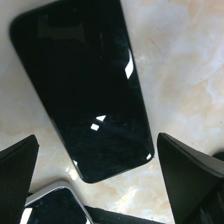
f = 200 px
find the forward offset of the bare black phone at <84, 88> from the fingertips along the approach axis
2.4 cm

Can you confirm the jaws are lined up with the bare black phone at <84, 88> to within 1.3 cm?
No

